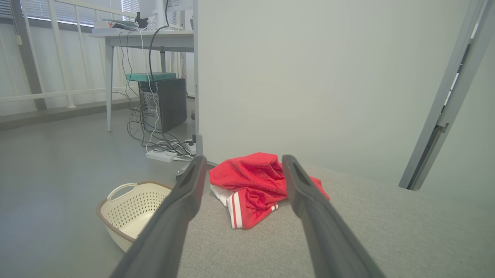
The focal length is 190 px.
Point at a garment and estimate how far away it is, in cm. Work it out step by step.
Pixel: (246, 178)
Edges: (236, 158), (267, 215)
Span in pixels = √((267 − 236)² + (215 − 158)²) = 65 px
Actual span ≈ 12.0 cm
Distance = focal length × actual span / span in pixels = 190 × 12.0 / 65 = 35.1 cm
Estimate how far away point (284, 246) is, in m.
0.281
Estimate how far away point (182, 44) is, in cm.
101.7
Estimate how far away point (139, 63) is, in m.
2.204
